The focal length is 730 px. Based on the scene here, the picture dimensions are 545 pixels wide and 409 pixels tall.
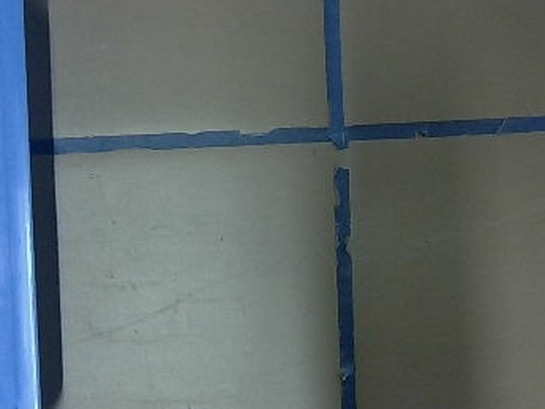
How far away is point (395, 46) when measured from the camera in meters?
0.46

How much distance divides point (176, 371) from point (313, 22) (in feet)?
0.80

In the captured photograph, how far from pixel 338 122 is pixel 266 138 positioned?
0.05 meters

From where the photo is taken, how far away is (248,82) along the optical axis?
1.528ft

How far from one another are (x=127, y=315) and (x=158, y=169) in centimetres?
9.8

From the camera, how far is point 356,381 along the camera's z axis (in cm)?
48.6

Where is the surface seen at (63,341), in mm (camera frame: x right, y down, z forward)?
(-138, 91, 485)

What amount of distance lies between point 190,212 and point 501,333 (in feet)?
0.72

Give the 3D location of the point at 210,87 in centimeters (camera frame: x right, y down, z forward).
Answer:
(-3.9, -7.5, 46.6)

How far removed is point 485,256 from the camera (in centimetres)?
47.6

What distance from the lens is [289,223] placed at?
47.5cm

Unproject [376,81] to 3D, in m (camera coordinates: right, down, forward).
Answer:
(0.066, -0.079, 0.465)

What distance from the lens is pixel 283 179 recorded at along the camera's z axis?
1.549 ft

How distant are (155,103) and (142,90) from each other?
0.01 meters

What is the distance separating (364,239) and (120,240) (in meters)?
0.16

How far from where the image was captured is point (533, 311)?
48.0cm

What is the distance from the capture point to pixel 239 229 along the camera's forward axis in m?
0.48

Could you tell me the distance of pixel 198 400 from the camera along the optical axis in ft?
1.60
